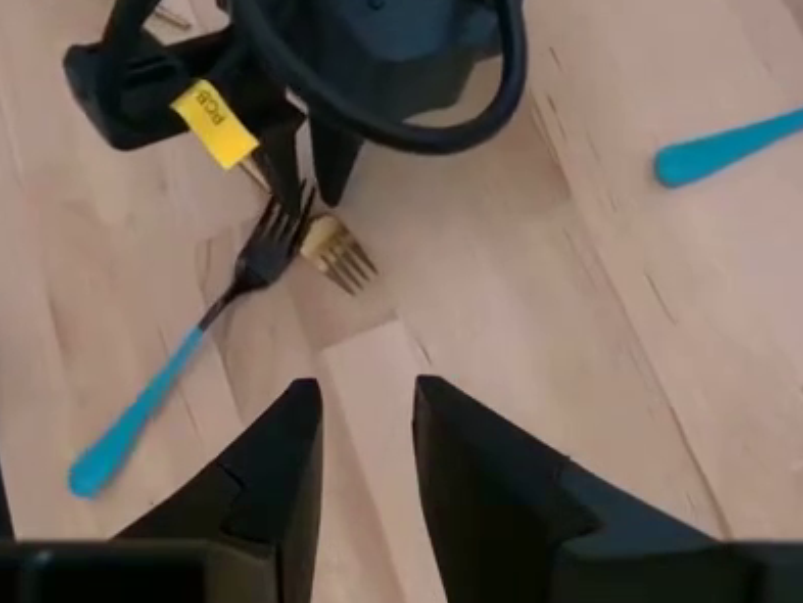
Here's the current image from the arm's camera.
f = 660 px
1. If you ran np.flipud on the photo, which side would the blue handle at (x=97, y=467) appear on, left or right?
left
2. Seen from the camera, to align the gripper with the blue handle, should I move the blue handle right or left?
right
